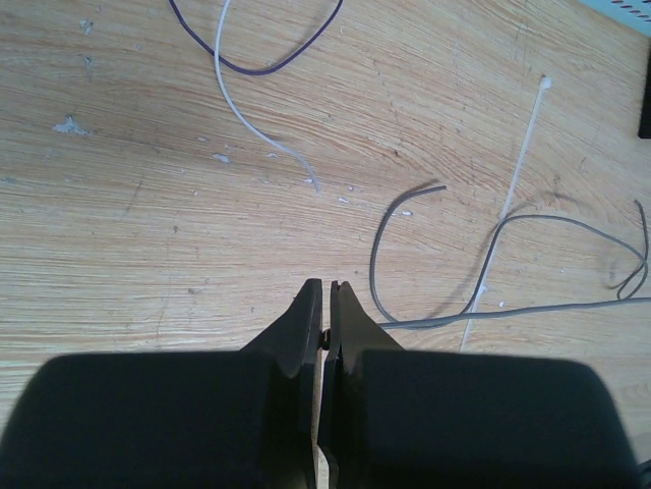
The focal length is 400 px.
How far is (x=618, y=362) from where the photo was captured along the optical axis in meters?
0.482

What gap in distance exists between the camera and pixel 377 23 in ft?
0.787

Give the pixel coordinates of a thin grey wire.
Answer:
[464,314]

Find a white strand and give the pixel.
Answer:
[242, 119]

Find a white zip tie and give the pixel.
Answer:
(518,173)

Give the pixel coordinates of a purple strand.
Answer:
[255,72]

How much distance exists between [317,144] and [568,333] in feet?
1.139

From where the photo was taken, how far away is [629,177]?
0.422 metres

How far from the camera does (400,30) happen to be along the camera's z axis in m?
0.248

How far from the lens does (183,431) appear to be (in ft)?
0.101

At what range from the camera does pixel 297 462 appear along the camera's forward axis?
6.6 cm

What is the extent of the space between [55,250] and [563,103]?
0.389 metres

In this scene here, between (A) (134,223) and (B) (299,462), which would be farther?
(A) (134,223)

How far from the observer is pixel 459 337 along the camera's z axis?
0.325m

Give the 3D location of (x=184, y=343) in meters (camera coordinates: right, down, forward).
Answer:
(-0.076, 0.052, 0.212)

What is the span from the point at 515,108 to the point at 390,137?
0.128 metres

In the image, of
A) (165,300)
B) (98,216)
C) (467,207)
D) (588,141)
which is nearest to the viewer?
(98,216)

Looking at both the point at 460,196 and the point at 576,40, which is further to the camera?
the point at 576,40

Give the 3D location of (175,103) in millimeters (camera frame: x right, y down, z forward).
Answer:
(-73, -68, 191)

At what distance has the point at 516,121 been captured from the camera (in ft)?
1.041

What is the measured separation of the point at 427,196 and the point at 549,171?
14.7 cm
